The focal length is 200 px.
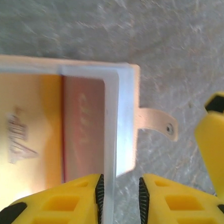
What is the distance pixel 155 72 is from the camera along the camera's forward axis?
20.4 cm

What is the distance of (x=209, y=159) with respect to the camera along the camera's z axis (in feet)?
0.310

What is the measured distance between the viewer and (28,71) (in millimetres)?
114

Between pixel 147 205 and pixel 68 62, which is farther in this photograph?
pixel 68 62

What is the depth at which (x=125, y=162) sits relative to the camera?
191 millimetres

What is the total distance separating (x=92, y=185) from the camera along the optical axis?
0.255 ft

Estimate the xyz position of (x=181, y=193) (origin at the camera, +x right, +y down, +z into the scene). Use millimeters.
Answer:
(25, 29, 70)

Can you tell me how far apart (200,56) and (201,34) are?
0.030 m

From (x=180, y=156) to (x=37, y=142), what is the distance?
217mm

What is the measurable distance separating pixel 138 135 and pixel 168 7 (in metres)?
0.136

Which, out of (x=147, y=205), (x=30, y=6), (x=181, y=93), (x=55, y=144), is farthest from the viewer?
(x=181, y=93)

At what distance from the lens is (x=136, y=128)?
198 millimetres

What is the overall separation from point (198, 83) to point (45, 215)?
0.892 ft

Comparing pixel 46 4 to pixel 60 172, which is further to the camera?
pixel 60 172

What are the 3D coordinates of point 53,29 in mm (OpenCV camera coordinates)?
(-37, -52, 125)

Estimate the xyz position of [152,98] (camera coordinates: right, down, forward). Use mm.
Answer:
(43, -15, 209)

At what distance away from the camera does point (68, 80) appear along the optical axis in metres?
0.131

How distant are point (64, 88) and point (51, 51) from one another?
2.5 cm

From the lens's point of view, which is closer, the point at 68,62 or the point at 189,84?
the point at 68,62

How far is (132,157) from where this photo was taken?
201 mm

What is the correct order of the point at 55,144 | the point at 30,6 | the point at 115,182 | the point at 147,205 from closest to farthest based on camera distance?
the point at 147,205 < the point at 30,6 < the point at 55,144 < the point at 115,182

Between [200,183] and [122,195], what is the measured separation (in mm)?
222

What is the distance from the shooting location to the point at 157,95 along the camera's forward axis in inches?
8.43
